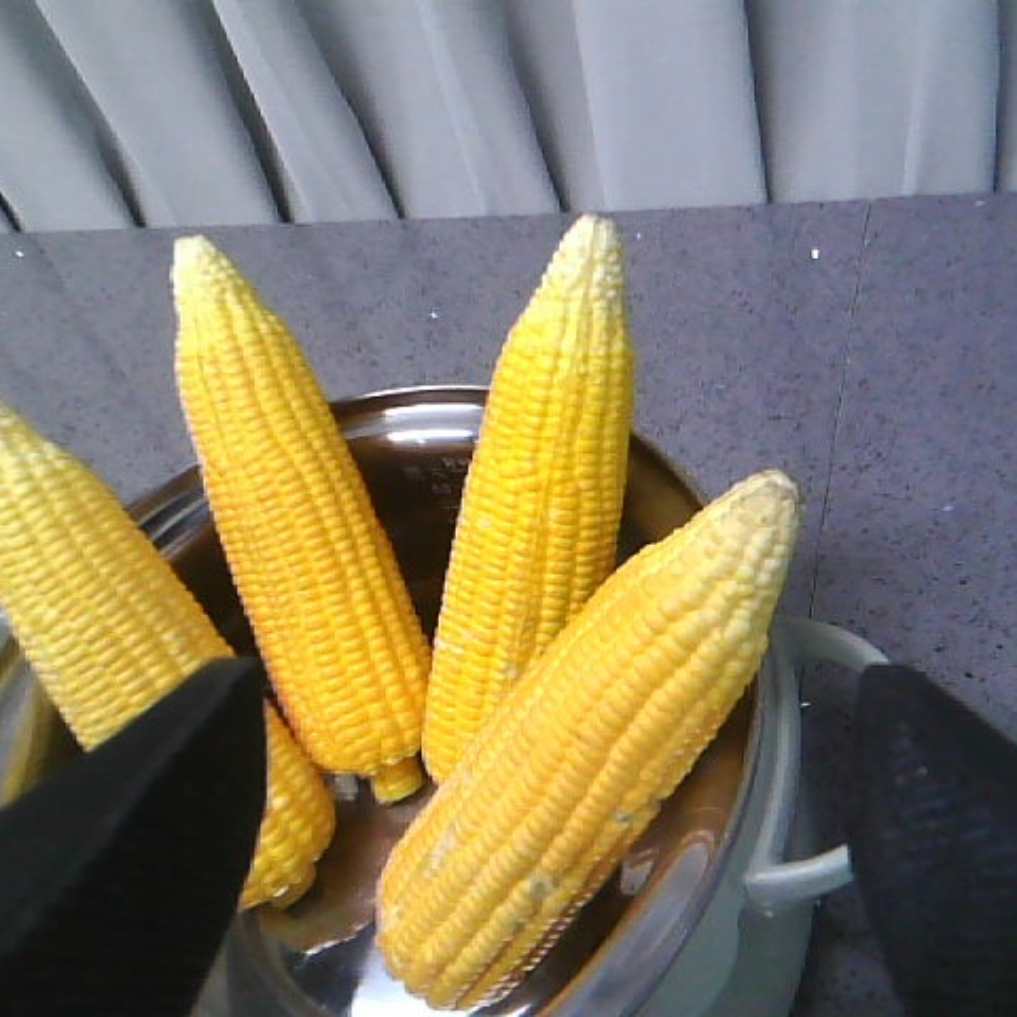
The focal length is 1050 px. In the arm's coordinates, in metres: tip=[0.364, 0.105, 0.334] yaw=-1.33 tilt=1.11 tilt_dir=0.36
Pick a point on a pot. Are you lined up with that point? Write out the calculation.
Pot: at (700, 926)
Where the gripper would land, going straight down: below the picture
Error right in the picture ≈ 0.003 m
Error up in the picture ≈ 0.027 m
Picture right, in the arm's axes = (cos(yaw), sin(yaw)) = (cos(-1.33), sin(-1.33)) = (0.238, -0.971)
Picture up, in the arm's axes = (-sin(yaw), cos(yaw)) = (0.971, 0.238)
Move = error right · picture right + error up · picture up = 0.003 · (0.238, -0.971) + 0.027 · (0.971, 0.238) = (0.027, 0.004) m
Target = tip + move = (0.364, 0.105) + (0.027, 0.004) = (0.391, 0.109) m
Distance to move = √(0.027² + 0.004²) = 0.027 m
Lined up (within 0.02 m)? 0.027 ≥ 0.02, so no
